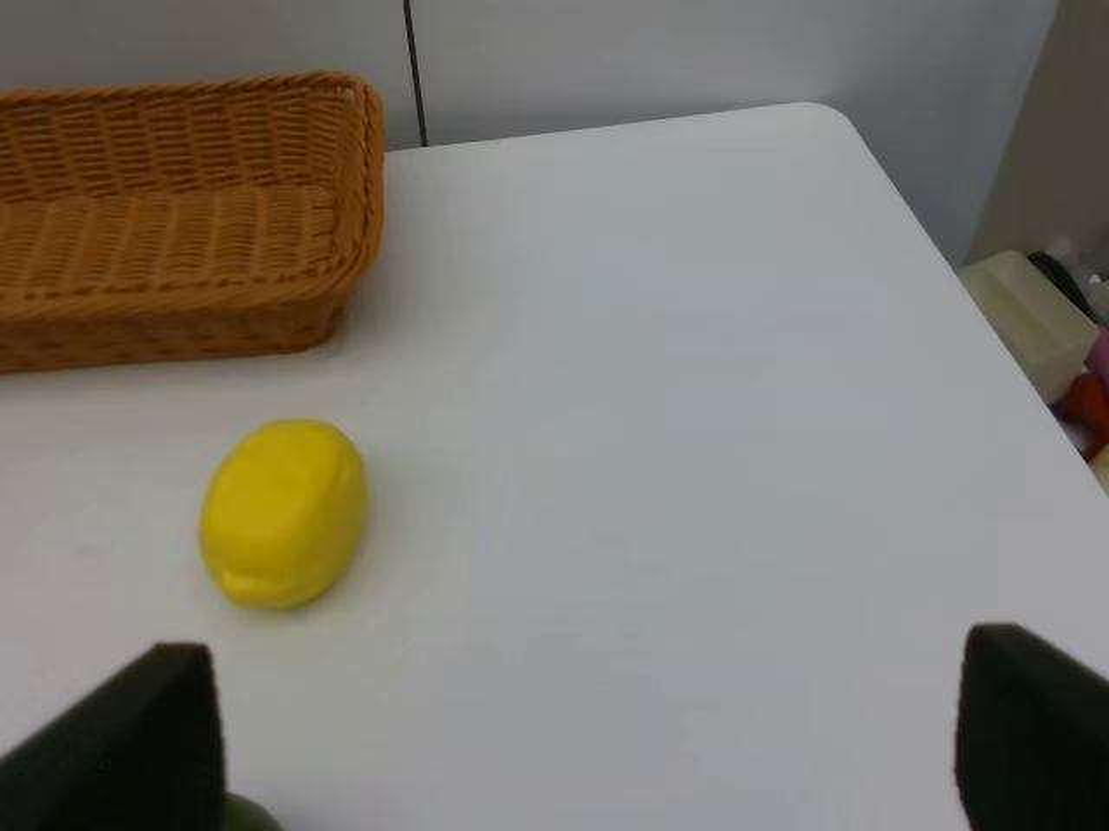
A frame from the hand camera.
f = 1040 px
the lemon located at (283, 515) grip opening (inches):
2.6
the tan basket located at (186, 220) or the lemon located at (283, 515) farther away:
tan basket
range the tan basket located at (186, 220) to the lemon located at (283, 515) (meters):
0.290
